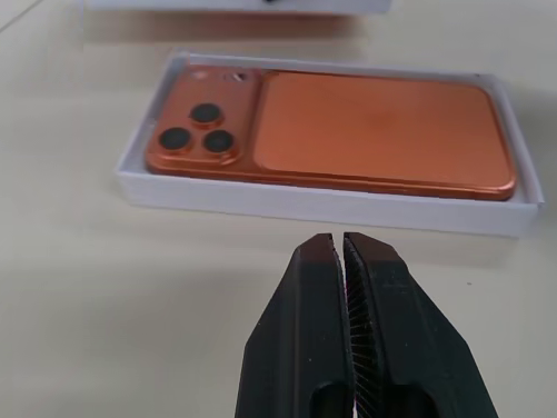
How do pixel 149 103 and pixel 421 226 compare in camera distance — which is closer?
pixel 421 226

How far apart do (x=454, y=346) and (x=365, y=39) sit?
250 mm

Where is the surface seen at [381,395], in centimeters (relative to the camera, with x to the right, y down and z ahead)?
(1.4, 2.6, 6.0)

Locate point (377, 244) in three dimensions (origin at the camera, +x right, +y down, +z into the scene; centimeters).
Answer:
(1.9, 0.7, 8.5)

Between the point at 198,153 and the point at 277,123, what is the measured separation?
0.129 ft

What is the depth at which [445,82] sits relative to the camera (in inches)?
8.67

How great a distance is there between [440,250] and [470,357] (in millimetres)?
121

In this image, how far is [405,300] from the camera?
0.225 ft

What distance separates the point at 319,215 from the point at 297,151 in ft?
0.095

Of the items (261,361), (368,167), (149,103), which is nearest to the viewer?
(261,361)

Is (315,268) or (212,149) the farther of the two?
(212,149)

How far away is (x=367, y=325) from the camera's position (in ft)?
0.222

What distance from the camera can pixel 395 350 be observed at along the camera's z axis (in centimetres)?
6.1

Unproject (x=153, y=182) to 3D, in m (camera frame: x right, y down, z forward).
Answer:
(-0.053, -0.011, 0.188)

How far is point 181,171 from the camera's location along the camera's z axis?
186mm

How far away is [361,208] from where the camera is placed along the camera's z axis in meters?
0.183

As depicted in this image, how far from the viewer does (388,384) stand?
0.059 m

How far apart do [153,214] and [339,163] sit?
0.272ft

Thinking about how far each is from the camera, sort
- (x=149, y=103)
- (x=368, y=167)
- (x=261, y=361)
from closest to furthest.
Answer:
1. (x=261, y=361)
2. (x=368, y=167)
3. (x=149, y=103)

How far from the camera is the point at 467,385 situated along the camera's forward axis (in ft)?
0.194

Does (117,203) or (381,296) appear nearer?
(381,296)

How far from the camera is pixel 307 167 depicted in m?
0.182

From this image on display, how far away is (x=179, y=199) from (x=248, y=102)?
5.7cm
